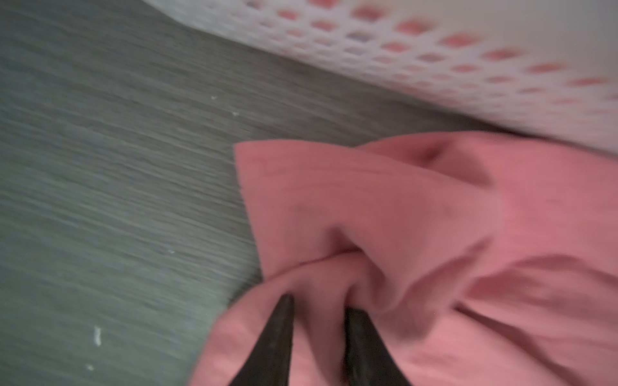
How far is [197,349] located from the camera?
0.126 meters

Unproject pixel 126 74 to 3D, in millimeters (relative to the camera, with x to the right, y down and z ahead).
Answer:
(-107, -59, 122)

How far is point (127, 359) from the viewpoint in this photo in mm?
125

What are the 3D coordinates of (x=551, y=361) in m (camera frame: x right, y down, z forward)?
(0.124, 0.087, 0.114)

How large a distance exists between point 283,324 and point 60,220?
14.5 centimetres

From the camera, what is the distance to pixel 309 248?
0.344 feet

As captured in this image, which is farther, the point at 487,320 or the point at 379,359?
the point at 487,320

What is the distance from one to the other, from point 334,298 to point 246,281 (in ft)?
0.214

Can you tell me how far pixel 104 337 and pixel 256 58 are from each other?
6.84 inches

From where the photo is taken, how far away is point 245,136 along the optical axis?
0.406 feet

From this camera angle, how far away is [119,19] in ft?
0.397

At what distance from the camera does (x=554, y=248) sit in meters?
0.112

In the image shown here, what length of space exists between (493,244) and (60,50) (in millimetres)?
250

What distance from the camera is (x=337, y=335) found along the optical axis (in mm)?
78

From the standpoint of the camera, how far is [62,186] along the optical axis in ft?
0.402
